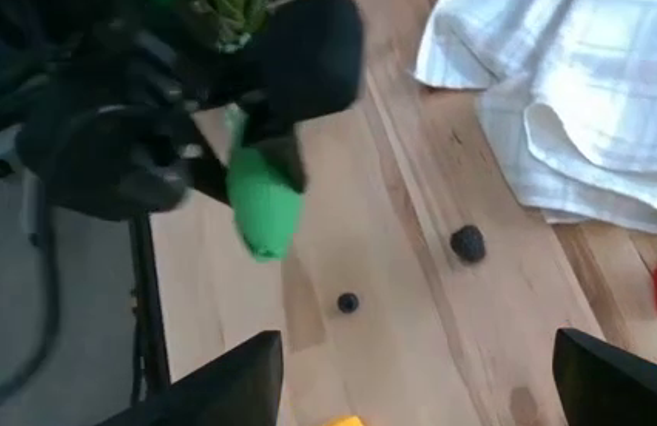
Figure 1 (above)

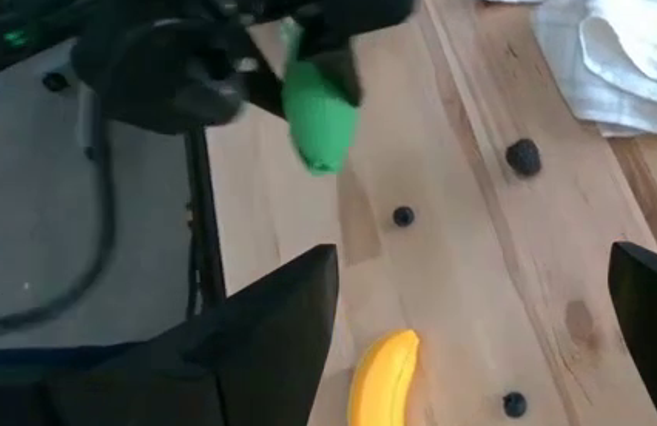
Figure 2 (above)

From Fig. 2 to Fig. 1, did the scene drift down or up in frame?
down
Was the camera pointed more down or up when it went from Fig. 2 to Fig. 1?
up
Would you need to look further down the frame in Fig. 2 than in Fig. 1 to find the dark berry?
no
